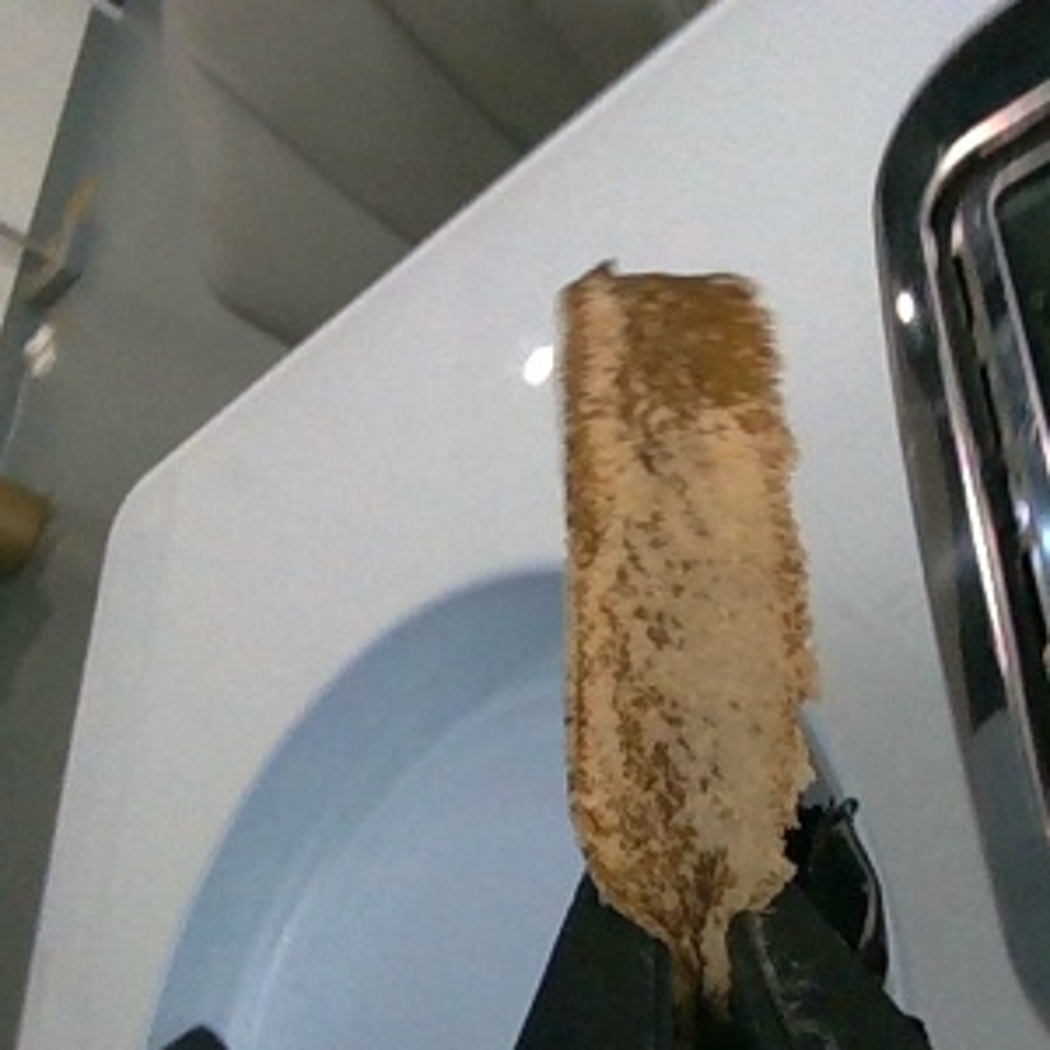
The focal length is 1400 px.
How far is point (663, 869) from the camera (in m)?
0.087
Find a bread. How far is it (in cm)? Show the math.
Pixel: (687, 568)
Edges: (569, 635), (807, 630)
Size in the image = √((807 − 569)² + (635 − 630)²) = 238 px
Actual size ≈ 1.6 cm
Distance from the camera = focal length × actual size ÷ size in the image = 1400 × 1.6 ÷ 238 = 9.4 cm
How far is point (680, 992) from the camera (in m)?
0.085
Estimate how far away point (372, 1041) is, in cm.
29.2
